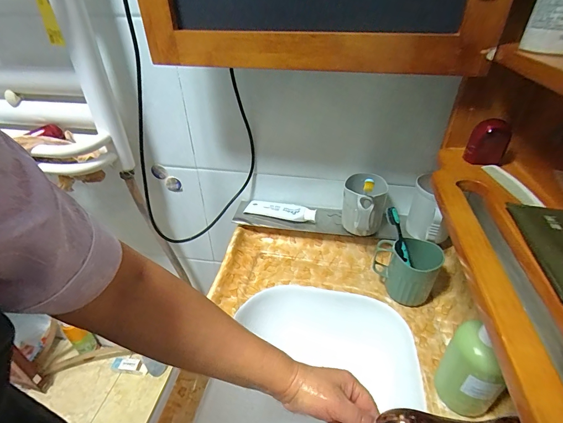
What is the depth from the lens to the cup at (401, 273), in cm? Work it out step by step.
Edge pixels: (372, 263), (443, 263)
Real span parallel to the image plane ≈ 13.4 cm
Apparent span = 443 − 372 = 71 px
Focal length ≈ 310 px
Distance = focal length × real span ÷ apparent span = 310 × 13.4 ÷ 71 = 58.5 cm
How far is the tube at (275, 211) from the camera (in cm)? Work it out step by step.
Edge pixels: (247, 205), (315, 216)
Real span parallel to the image plane ≈ 15.9 cm
Apparent span = √((315 − 247)² + (216 − 205)²) = 69 px
Distance = focal length × real span ÷ apparent span = 310 × 15.9 ÷ 69 = 71.4 cm
